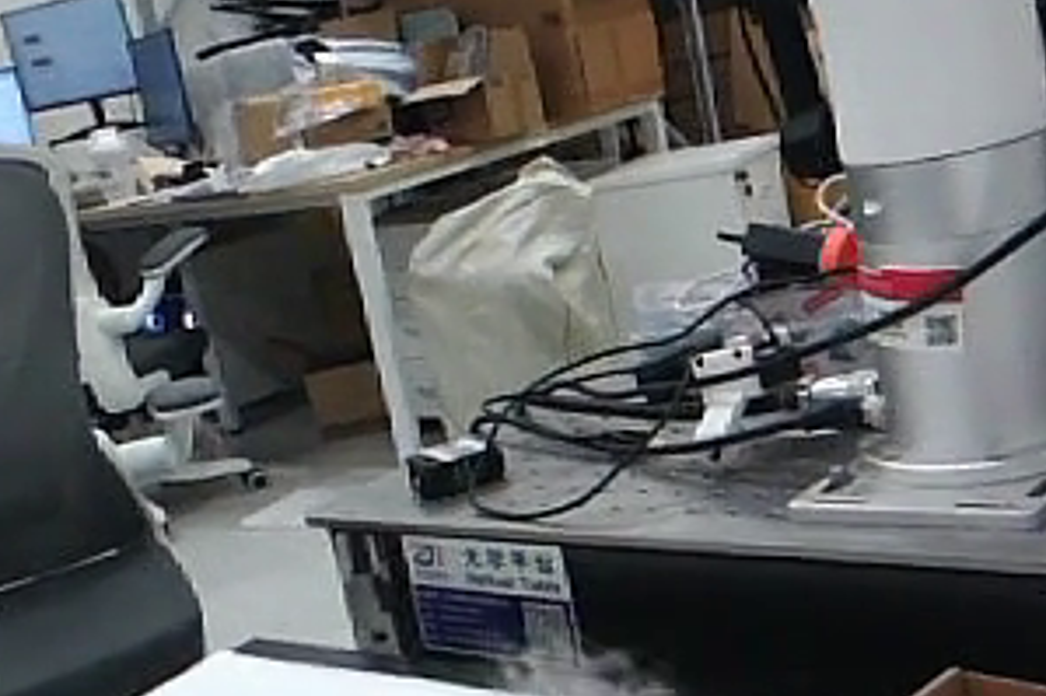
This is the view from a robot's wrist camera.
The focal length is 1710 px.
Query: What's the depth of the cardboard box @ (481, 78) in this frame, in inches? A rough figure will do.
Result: 145 in
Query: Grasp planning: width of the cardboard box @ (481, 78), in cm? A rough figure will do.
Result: 30 cm
